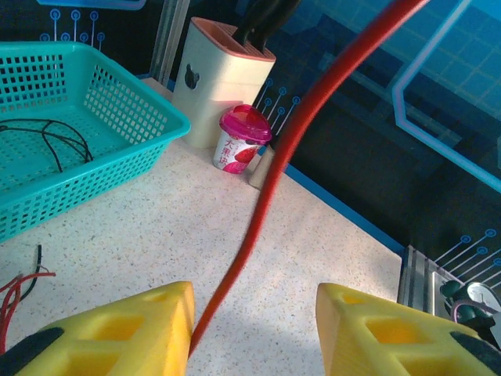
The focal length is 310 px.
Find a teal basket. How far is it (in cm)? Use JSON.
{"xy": [61, 81], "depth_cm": 50.1}
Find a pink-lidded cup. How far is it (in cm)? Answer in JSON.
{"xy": [246, 131], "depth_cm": 52.0}
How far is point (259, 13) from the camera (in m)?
0.487
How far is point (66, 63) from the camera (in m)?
0.492
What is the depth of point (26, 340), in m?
0.060
